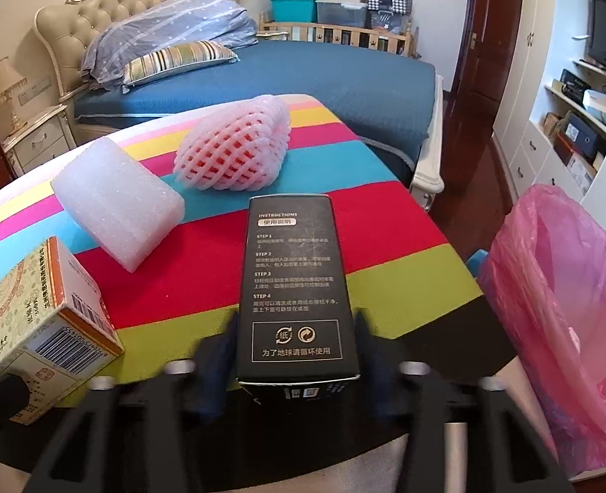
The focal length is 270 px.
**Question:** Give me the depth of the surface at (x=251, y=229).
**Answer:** approximately 111 millimetres

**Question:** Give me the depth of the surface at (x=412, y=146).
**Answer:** approximately 621 millimetres

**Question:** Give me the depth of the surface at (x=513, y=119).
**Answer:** approximately 1490 millimetres

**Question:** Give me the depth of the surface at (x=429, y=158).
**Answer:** approximately 655 millimetres

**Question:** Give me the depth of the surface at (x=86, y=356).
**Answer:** approximately 86 millimetres

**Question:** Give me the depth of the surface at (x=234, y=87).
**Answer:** approximately 750 millimetres

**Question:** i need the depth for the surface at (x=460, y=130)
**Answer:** approximately 2193 millimetres

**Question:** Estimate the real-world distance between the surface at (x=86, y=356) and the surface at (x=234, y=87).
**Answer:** approximately 877 millimetres

